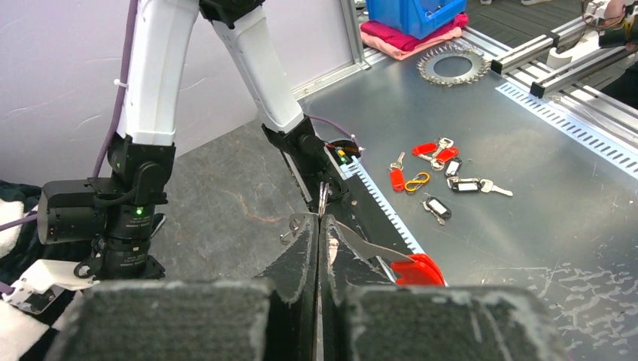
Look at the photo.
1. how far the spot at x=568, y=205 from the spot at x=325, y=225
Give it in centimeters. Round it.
52 cm
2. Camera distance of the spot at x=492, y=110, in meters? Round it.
0.65 m
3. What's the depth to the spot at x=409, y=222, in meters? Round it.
0.54 m
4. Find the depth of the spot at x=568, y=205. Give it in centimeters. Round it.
49 cm
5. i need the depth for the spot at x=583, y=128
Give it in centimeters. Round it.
57 cm
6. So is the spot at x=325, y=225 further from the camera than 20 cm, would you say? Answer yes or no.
no
